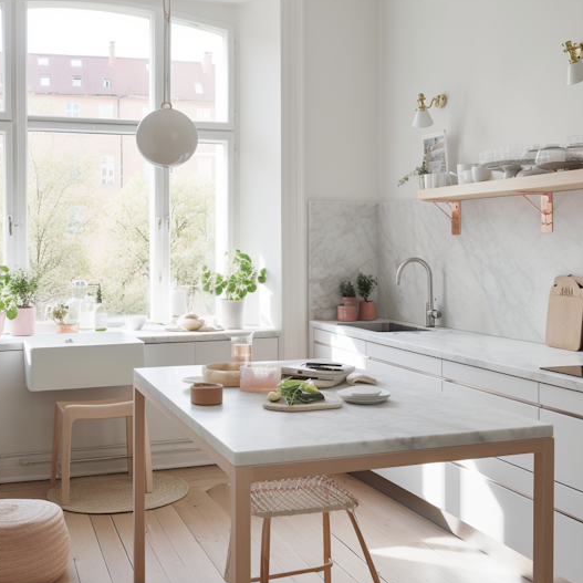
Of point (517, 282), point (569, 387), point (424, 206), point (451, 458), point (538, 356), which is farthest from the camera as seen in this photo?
point (424, 206)

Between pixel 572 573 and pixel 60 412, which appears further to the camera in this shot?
pixel 60 412

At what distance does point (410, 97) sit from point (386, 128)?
1.08ft

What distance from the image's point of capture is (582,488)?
2.62 m

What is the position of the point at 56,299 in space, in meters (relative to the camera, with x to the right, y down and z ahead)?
(-1.47, 0.05, 4.83)

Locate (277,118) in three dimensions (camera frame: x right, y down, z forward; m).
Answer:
(-0.09, -1.07, 4.79)

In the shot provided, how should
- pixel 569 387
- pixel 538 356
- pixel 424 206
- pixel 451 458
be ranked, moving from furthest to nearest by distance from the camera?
1. pixel 424 206
2. pixel 538 356
3. pixel 569 387
4. pixel 451 458

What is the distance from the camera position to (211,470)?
4.57 meters

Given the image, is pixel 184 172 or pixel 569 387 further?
pixel 184 172

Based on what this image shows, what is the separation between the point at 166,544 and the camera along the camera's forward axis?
3.41 m

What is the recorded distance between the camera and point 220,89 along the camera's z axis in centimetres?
522

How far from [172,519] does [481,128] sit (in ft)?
8.18

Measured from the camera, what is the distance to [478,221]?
4022mm

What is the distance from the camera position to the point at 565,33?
3359mm

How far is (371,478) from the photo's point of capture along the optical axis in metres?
4.36

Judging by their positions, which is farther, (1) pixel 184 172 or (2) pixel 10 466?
(1) pixel 184 172

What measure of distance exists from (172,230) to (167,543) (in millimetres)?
2281

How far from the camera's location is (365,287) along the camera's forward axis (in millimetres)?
4833

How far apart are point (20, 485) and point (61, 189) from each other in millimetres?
1803

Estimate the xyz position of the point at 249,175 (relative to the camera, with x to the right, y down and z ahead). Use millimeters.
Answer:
(-281, -776, 5161)

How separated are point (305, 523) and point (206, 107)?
2.85 metres

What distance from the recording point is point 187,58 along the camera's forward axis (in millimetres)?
5128

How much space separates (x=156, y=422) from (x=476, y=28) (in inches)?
111
